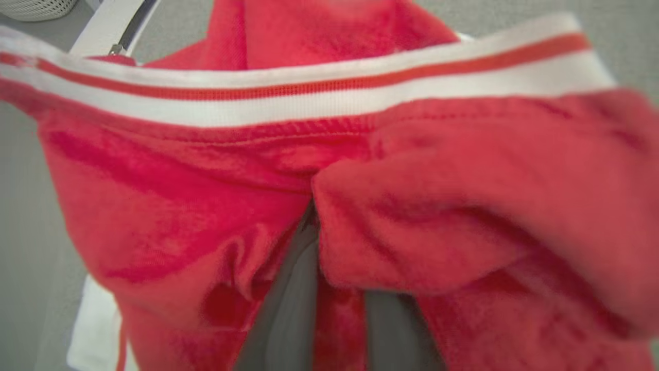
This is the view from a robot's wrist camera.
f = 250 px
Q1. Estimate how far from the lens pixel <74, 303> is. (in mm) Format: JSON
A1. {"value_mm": 126}

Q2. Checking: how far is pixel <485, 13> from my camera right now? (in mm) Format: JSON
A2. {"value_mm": 130}

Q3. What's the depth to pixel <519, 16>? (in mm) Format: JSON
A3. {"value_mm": 127}

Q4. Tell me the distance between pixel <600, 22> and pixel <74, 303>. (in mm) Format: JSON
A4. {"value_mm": 313}

